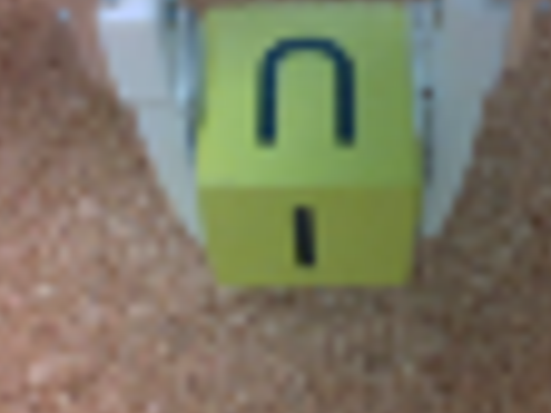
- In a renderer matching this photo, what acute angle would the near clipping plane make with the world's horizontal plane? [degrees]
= 30
